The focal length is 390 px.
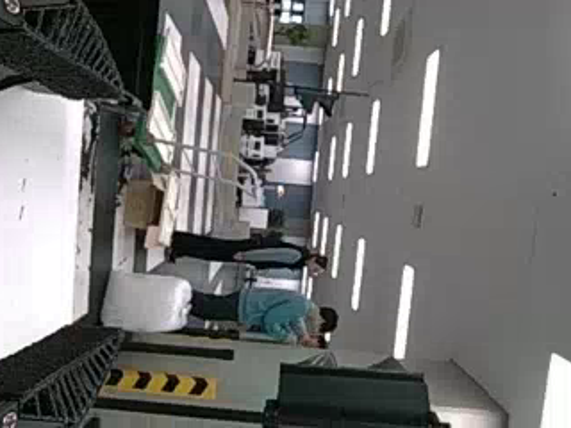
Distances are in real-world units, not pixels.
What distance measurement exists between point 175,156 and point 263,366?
2.30 meters

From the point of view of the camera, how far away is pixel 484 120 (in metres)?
3.30

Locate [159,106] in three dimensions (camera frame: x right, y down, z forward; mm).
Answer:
(-872, -750, 2636)

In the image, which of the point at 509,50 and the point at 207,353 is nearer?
the point at 207,353

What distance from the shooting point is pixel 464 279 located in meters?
3.34

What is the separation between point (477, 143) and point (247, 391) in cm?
273.8

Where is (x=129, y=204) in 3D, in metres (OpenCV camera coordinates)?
(-1.119, -0.071, 2.722)

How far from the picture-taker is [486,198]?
123.51 inches

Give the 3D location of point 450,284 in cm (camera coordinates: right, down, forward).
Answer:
(149.9, 64.2, 358.8)

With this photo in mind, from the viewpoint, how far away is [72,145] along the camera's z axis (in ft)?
1.87

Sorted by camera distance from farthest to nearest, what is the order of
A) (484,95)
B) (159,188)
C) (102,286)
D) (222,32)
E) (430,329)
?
(222,32) → (430,329) → (484,95) → (159,188) → (102,286)

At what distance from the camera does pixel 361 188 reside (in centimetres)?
761.9

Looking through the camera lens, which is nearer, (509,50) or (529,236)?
(529,236)

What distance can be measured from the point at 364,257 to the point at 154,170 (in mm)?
4738

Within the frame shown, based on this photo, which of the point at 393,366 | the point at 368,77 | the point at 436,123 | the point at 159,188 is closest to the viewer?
the point at 393,366

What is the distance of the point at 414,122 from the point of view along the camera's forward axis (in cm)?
498.3

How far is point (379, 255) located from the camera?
598.2 cm

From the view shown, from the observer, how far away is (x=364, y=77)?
791.9cm

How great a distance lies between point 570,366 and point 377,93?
566.4 cm

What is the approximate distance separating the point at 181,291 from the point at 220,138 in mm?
4661

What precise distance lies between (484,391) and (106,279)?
278.0 centimetres

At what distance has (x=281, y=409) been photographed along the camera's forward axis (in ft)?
5.97

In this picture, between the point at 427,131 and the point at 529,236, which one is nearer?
the point at 529,236
